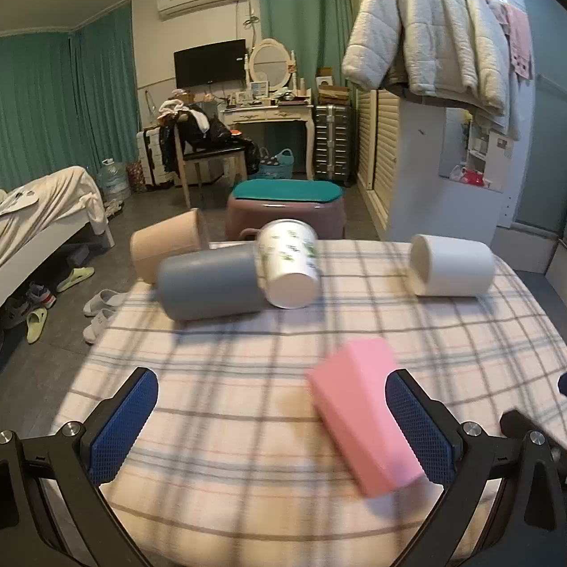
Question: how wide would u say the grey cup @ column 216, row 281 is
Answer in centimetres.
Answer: Just about 6.7 centimetres.

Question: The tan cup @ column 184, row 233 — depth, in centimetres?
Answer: About 30.3 centimetres.

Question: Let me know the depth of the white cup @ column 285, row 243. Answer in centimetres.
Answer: Approximately 28.6 centimetres.

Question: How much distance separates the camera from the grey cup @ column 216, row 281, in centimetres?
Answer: Somewhere near 25.3 centimetres.

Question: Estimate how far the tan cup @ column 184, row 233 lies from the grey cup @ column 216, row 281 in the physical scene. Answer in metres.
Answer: Best guess: 0.092 metres.

